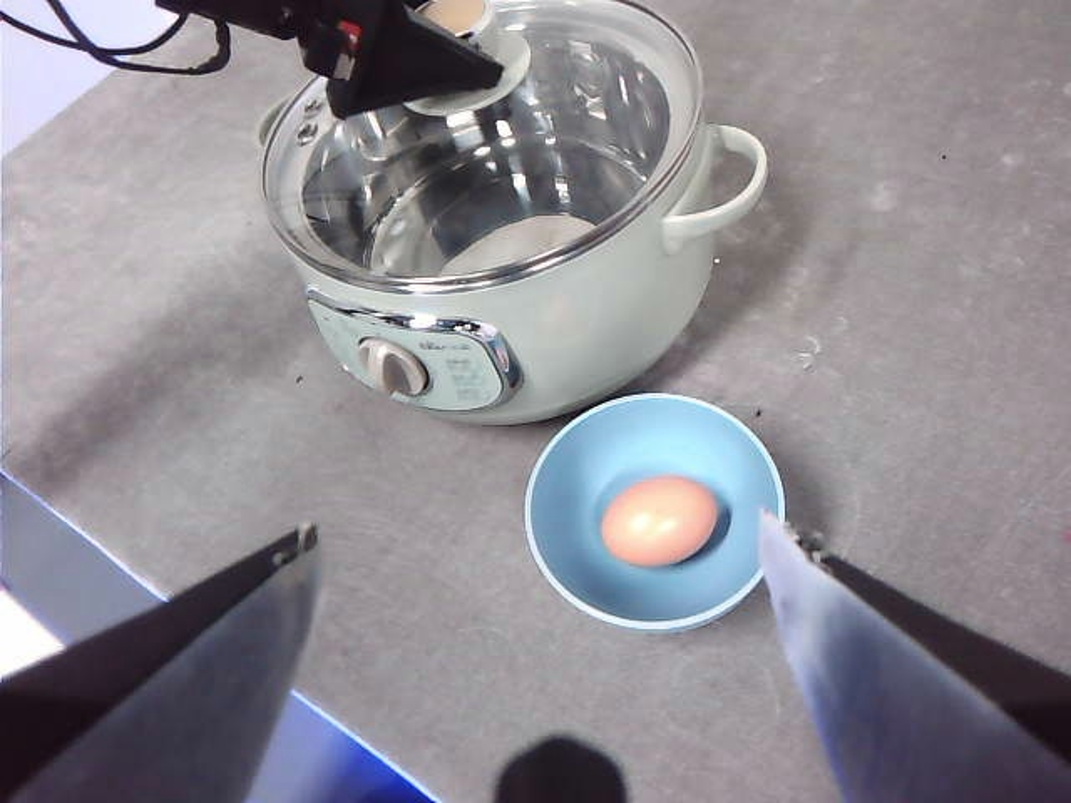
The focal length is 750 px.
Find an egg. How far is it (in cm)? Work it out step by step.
Location: (656, 521)
Edges: (601, 521), (717, 521)
Size in the image = 717 - 601 = 116 px
Real size ~ 5.7 cm
Distance from the camera = focal length * real size / size in the image = 750 * 5.7 / 116 = 36.9 cm
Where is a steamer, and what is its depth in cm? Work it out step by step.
Location: (569, 320)
Edges: (309, 312), (703, 115)
Size in the image = sqrt((703 - 309)**2 + (312 - 115)**2) = 441 px
Real size ~ 22.4 cm
Distance from the camera = focal length * real size / size in the image = 750 * 22.4 / 441 = 38.1 cm
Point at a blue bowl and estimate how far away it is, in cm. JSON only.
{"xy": [569, 571], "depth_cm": 36.3}
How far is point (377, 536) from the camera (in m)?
0.43
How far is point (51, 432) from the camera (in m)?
0.52
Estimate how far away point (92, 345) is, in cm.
56.6
